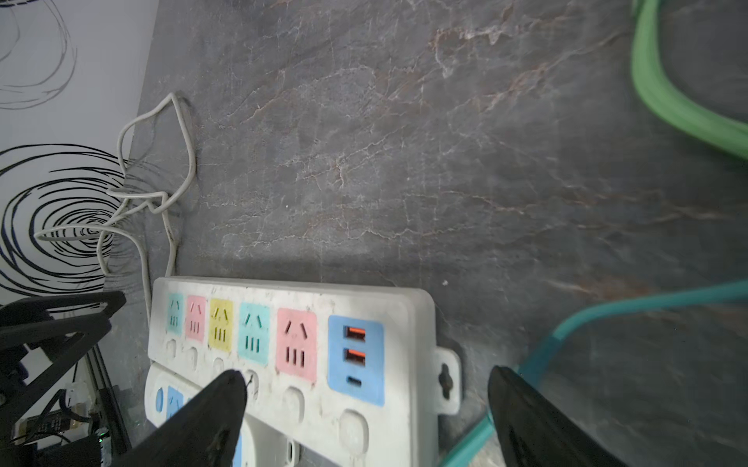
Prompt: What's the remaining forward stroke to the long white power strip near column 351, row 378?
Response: 2 cm

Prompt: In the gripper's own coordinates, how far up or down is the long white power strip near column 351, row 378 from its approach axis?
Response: down 3 cm

